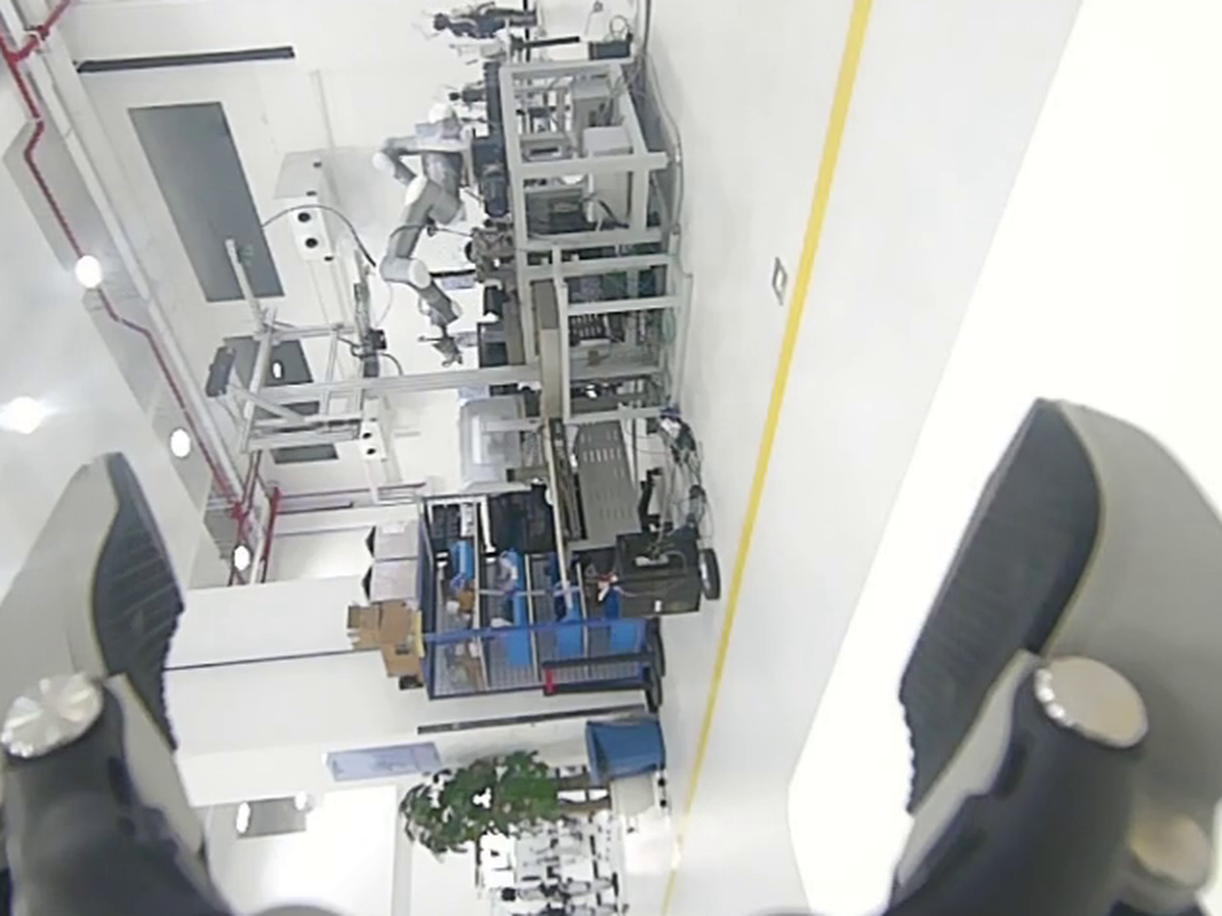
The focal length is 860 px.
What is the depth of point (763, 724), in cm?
340.6
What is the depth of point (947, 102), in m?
1.723
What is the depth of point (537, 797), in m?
5.728
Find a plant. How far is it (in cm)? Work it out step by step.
Position in the image: (505, 791)
Edge pixels: (404, 825), (556, 775)
Span in pixels = sqrt((556 - 404)^2 + (825 - 775)^2) = 160 px
Real span ≈ 111.1 cm
Depth = focal length * real span / span in pixels = 860 * 111.1 / 160 = 597.2 cm
